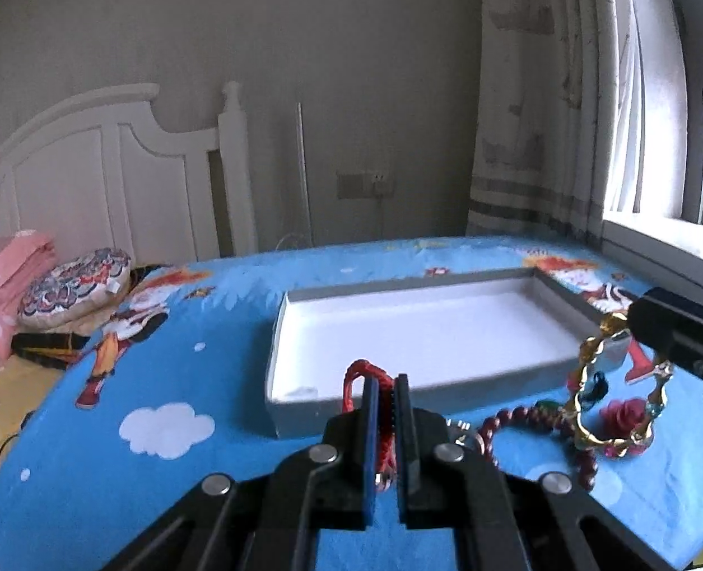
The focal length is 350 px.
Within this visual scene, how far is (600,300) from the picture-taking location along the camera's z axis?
1.149 feet

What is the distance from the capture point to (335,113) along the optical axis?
93.7 cm

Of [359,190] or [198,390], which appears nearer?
[198,390]

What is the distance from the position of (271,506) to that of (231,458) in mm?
165

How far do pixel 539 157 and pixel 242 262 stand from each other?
2.309ft

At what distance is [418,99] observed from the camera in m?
0.929

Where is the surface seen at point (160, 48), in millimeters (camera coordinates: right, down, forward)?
(-636, -762, 792)

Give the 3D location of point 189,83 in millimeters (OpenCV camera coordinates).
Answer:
(-515, -622, 850)

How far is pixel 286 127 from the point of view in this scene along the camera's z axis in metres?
0.938

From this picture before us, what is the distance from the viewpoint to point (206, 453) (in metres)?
0.201

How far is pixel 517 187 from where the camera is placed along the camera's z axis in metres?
0.737

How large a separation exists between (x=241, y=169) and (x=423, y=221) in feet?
1.923

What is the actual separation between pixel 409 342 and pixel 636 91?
747 mm

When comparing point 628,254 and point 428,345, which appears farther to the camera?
point 628,254

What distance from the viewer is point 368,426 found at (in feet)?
0.297

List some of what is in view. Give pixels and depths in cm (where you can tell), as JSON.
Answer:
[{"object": "gold bangle", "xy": [590, 415]}, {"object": "red braided cord bracelet", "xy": [355, 384]}, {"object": "open white box", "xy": [444, 337], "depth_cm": 30.9}, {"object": "dark red bead bracelet", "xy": [511, 421]}, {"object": "round cushion", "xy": [74, 284]}, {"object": "blue cartoon cloth", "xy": [192, 370], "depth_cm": 29.2}]

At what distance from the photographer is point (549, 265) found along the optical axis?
47.3cm

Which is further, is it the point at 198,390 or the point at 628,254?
the point at 628,254
